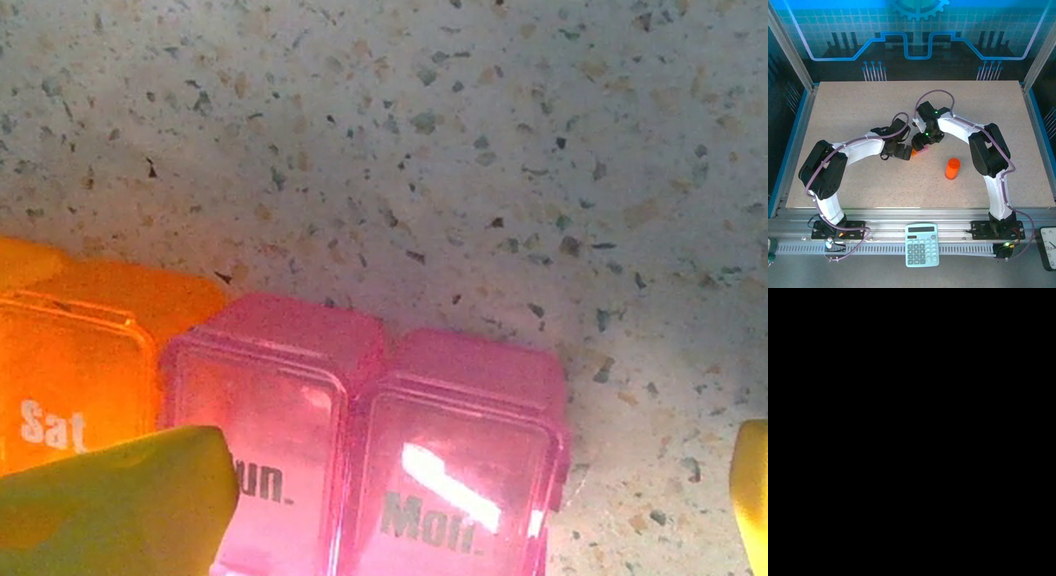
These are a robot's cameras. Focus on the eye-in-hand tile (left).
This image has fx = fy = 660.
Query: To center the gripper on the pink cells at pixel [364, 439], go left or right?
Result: Left, that's it.
